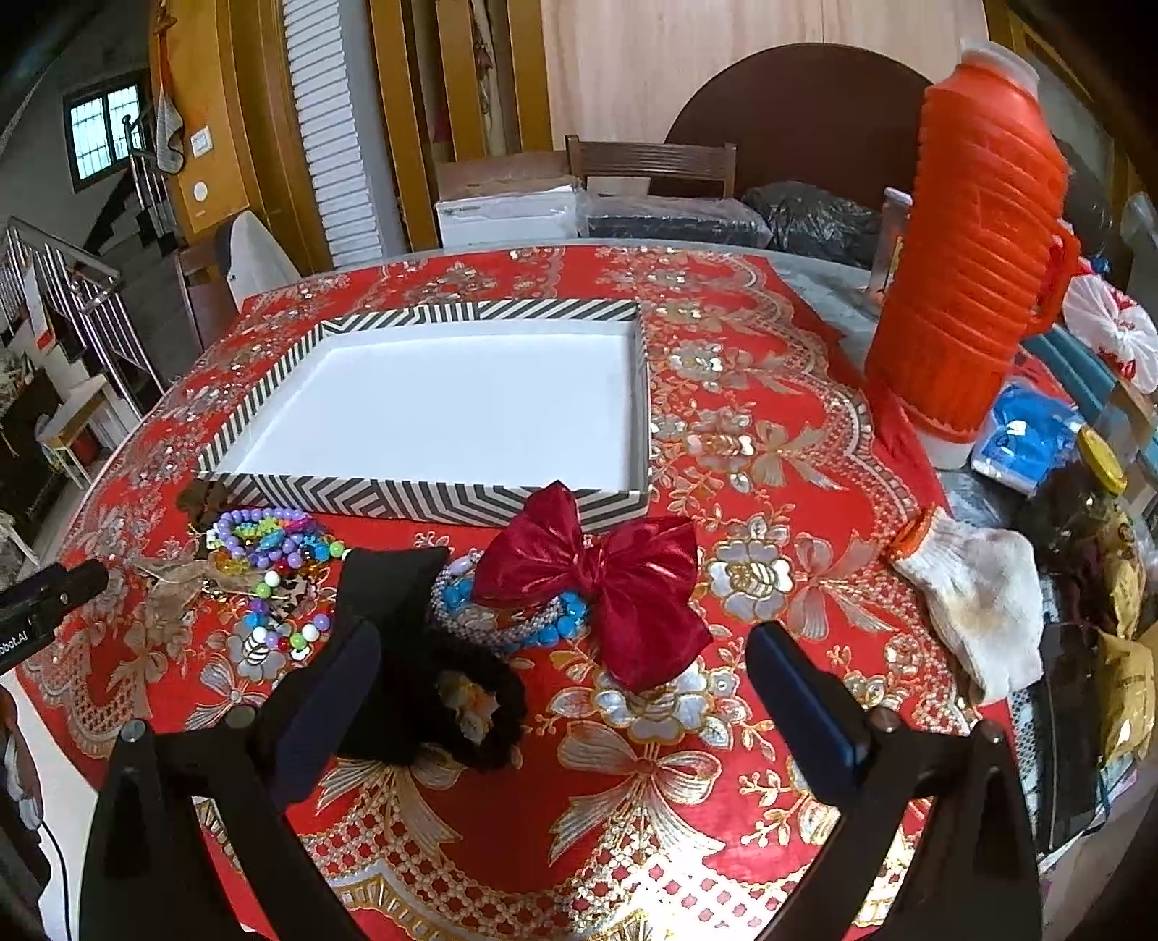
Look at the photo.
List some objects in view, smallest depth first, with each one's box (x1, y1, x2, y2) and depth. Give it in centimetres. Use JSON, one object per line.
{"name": "dark red bow", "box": [472, 481, 711, 692], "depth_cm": 19.1}
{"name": "colorful beaded bracelet", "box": [431, 549, 587, 653], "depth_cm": 19.9}
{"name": "colorful beaded bracelet", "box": [241, 570, 330, 662], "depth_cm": 20.4}
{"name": "striped white box tray", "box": [198, 300, 651, 532], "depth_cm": 32.0}
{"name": "white cardboard box", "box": [435, 183, 580, 249], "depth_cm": 65.3}
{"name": "brown wooden chair", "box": [566, 135, 737, 198], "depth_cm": 77.7}

